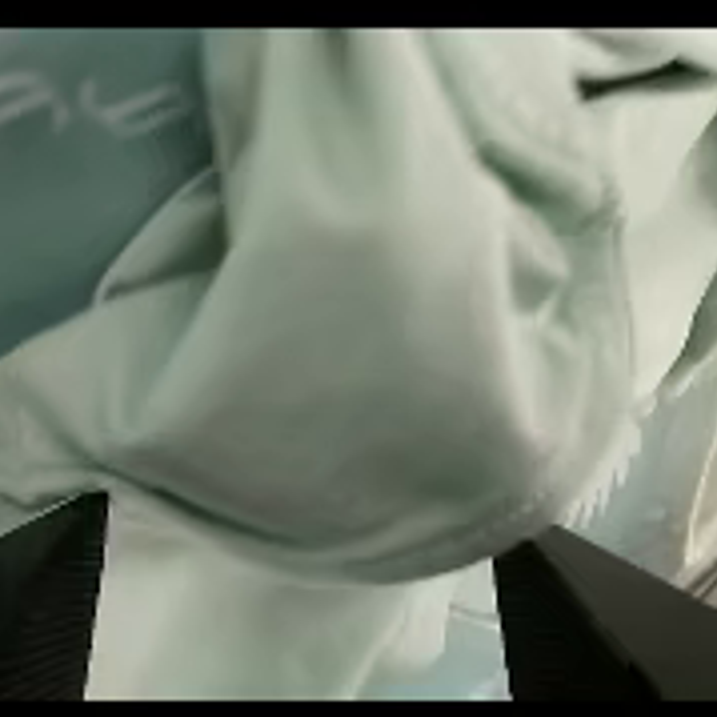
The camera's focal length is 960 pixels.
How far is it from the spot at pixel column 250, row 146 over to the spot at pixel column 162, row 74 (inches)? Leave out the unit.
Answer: 0.9
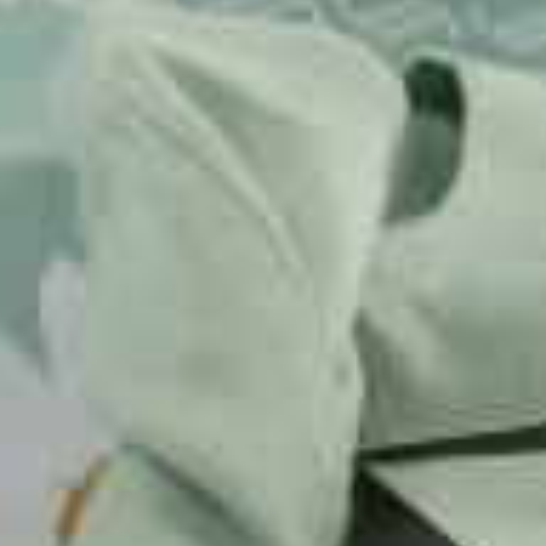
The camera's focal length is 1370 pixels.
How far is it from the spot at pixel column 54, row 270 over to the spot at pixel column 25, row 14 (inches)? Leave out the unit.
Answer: 2.0
